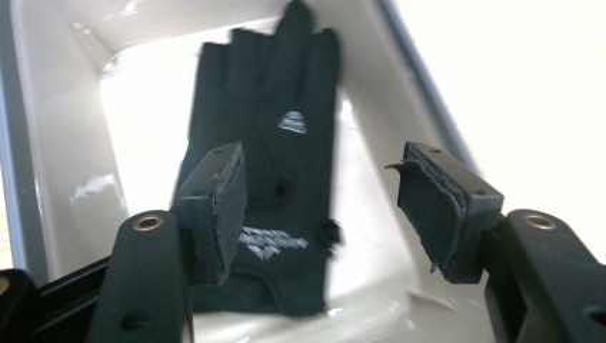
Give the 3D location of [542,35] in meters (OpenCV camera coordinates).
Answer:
(0.231, -0.132, 0.297)

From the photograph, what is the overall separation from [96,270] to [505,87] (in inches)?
12.61

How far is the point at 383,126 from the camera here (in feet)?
0.691

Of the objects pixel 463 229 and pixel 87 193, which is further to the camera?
pixel 87 193

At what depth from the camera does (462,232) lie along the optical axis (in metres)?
0.077

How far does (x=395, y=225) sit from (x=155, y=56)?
226 millimetres

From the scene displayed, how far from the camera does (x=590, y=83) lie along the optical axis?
0.941ft

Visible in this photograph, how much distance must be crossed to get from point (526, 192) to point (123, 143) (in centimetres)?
31.2

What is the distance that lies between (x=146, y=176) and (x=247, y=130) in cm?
7.9

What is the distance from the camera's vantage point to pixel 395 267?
21.9 centimetres

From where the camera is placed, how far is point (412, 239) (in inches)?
8.94

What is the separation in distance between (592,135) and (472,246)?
291 mm

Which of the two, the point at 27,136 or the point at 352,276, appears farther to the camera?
the point at 352,276

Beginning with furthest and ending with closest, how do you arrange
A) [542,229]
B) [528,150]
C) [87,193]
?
[528,150], [87,193], [542,229]

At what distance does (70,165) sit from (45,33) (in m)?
0.081

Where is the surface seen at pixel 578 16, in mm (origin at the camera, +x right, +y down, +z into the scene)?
(275, -156, 309)

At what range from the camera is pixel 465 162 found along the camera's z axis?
0.147 metres

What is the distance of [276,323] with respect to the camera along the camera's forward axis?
0.198 m

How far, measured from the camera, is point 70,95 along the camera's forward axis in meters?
0.190

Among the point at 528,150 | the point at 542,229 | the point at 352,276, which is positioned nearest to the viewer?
the point at 542,229

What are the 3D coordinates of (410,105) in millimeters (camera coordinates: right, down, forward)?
(61, -38, 175)

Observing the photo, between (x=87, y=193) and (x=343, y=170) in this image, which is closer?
(x=87, y=193)

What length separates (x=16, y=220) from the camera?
0.417 ft
